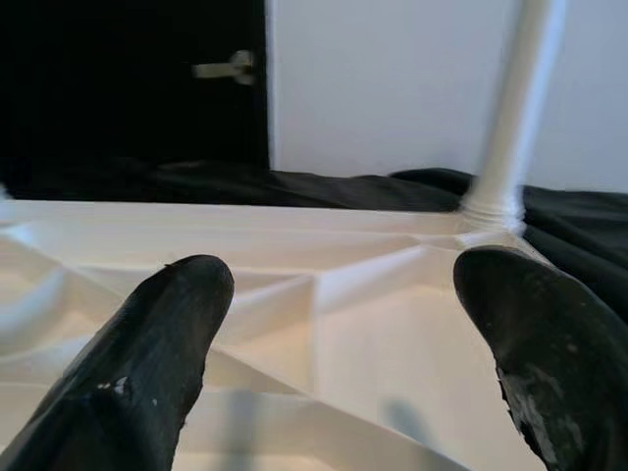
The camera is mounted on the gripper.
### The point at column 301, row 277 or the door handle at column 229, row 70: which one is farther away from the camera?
The door handle at column 229, row 70 is the farther one.

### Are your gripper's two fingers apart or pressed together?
The two gripper fingers are apart, with a wide gap between them.

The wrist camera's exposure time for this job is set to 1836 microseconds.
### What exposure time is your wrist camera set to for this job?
The wrist camera's exposure time is set to 1836 microseconds.

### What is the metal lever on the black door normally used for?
It is normally used to open and close the door.

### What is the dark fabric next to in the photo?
The dark fabric lies next to the white ribbed plastic piece, just behind it.

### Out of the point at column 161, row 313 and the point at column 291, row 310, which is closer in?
Should be the point at column 161, row 313.

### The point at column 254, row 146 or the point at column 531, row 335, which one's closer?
That would be the point at column 531, row 335.

